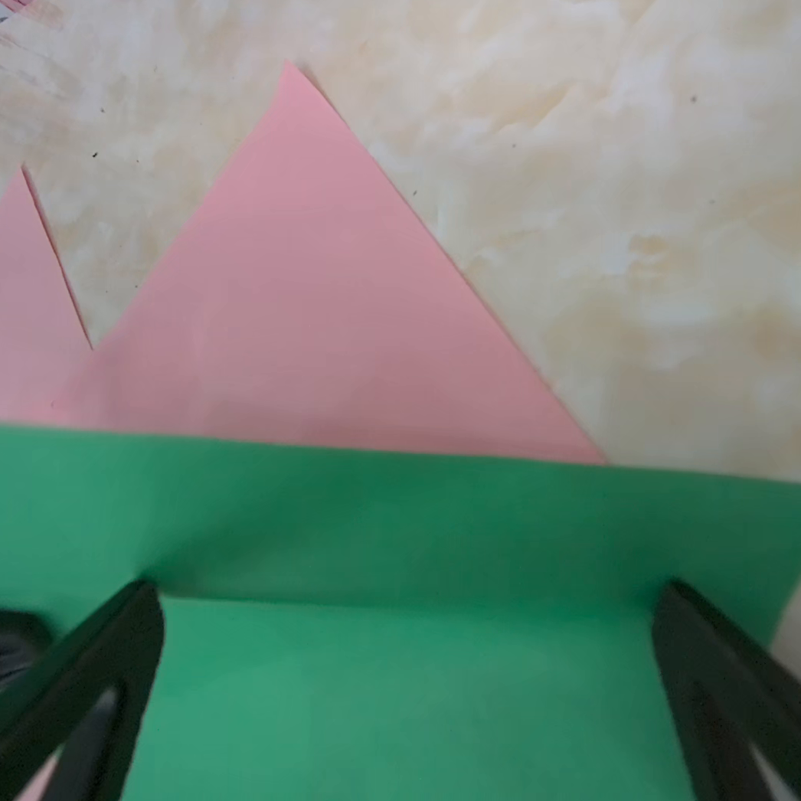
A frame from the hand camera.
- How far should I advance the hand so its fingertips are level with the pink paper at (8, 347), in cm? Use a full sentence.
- The axial distance from the jaws to the pink paper at (8, 347) is 19.1 cm.
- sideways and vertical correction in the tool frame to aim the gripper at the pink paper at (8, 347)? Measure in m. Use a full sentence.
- The gripper should go 0.229 m to the left and 0.052 m down.
